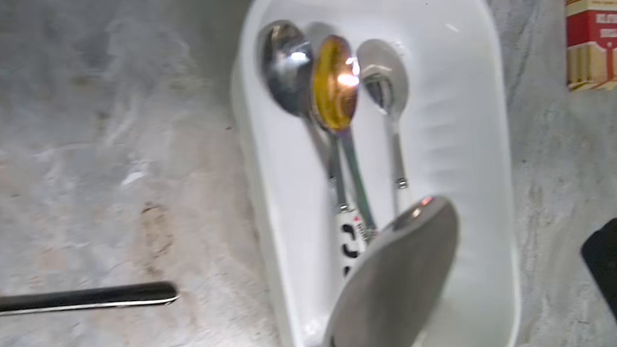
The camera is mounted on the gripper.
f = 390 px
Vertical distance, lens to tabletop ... 23.8 centimeters
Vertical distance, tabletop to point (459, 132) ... 1.9 centimeters
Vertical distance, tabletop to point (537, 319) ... 0.0 centimeters
